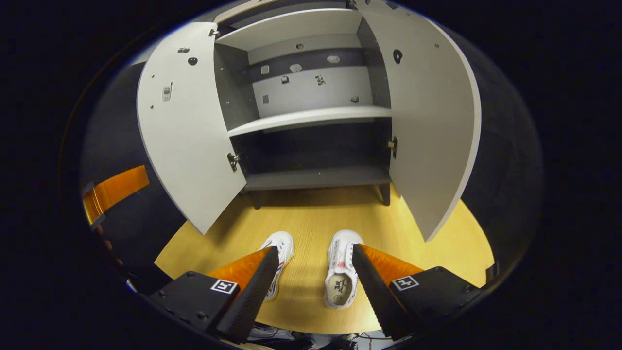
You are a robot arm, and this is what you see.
Estimate the camera's range to the shoe cabinet at <311, 116>. Roughly is fine.
0.35 meters
Between pixel <214, 91> and the darker bottom shelf at <316, 177>, what's the distance? Roughly is fine.
0.44 meters
Distance from camera to the wooden floor at <311, 214>: does it exceed 1 meter? Reply YES or NO.
NO
Estimate how far the shoe cabinet at <311, 116> lies from the wooden floor at <311, 214> in the physical scene. Roughly is fine.
0.34 meters
